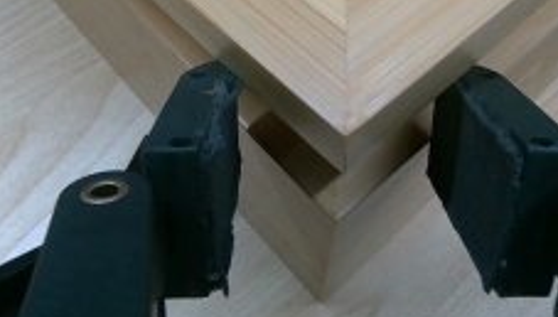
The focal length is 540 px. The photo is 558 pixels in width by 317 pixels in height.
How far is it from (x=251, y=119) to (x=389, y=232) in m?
0.081

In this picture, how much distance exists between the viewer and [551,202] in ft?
0.244

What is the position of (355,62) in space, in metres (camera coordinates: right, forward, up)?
(0.012, 0.080, 0.015)

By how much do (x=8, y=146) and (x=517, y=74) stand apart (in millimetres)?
169

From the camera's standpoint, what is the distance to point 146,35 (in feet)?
0.409

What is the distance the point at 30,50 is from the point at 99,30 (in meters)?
0.047

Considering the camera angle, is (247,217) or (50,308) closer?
(50,308)

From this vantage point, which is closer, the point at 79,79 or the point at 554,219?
the point at 554,219

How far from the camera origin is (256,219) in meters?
0.162

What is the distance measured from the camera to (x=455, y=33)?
3.18 inches

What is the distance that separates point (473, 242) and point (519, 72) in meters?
0.053

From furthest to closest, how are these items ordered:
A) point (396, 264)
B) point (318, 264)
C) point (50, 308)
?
point (396, 264), point (318, 264), point (50, 308)

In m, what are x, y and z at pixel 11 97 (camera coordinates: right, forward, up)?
(-0.100, 0.202, 0.023)

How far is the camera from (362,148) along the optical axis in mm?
84

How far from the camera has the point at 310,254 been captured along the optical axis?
125 mm

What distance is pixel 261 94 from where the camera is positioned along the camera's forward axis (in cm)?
9.2

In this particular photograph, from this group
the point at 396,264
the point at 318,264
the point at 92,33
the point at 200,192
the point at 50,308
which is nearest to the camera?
the point at 50,308

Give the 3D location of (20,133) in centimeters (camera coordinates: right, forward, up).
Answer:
(-9.3, 19.5, 0.9)

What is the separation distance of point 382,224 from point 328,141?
0.063 meters

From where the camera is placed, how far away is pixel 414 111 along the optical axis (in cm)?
8.8

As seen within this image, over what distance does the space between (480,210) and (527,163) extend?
15 mm

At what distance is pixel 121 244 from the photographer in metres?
0.066

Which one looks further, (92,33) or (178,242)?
(92,33)
